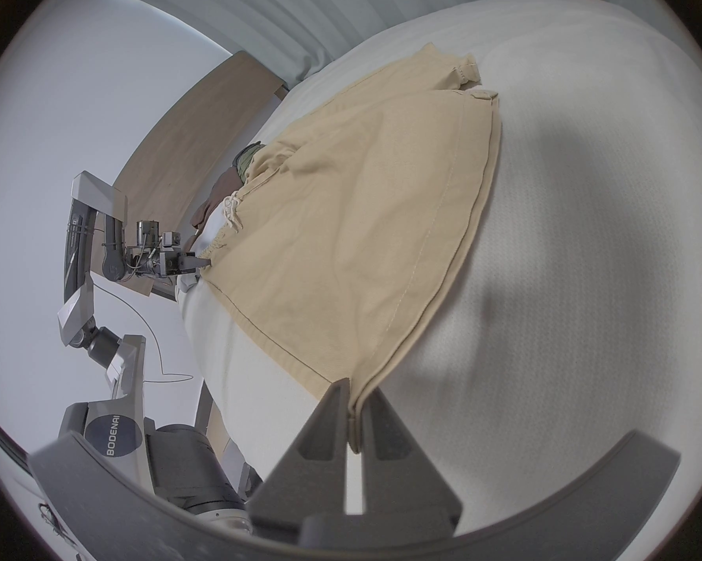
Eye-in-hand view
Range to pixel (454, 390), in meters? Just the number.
0.077
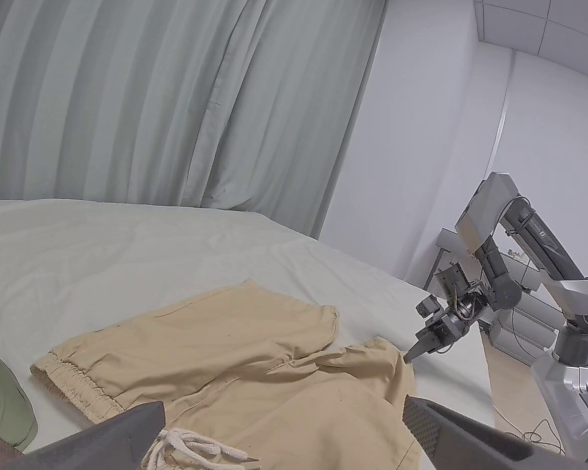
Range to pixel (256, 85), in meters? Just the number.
1.356
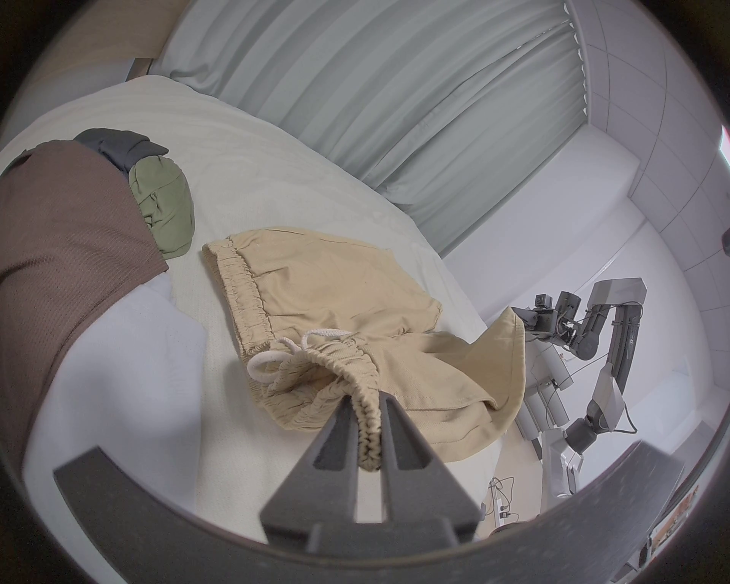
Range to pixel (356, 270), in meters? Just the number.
0.337
